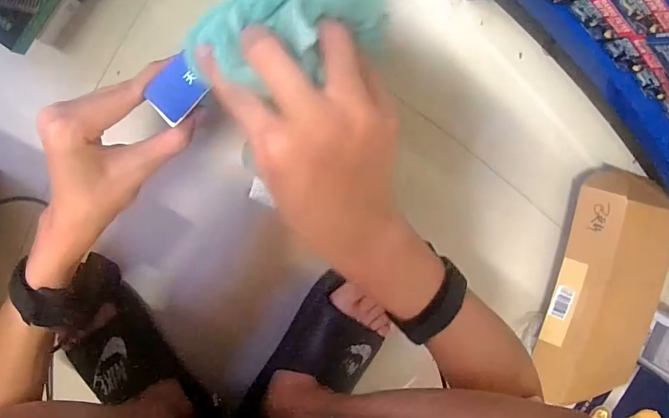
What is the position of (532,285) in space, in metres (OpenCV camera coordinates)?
(0.322, 0.121, 0.658)

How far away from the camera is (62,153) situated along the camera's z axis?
22.9 cm

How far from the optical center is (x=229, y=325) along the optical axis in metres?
0.522

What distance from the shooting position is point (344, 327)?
1.704 ft

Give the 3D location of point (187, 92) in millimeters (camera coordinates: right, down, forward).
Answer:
(-91, -74, 261)

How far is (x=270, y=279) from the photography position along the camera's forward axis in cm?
51.9

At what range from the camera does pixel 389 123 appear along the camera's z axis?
245 millimetres

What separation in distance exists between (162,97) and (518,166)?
525 millimetres

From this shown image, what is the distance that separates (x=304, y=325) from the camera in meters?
0.536

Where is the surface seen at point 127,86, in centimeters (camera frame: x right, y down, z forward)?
(-12.7, -7.7, 24.6)

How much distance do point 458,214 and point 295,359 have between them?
29.5 cm

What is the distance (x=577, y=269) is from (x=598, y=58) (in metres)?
0.308

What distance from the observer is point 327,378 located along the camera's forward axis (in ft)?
1.691

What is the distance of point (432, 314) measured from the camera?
31.5 centimetres

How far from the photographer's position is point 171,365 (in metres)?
0.510
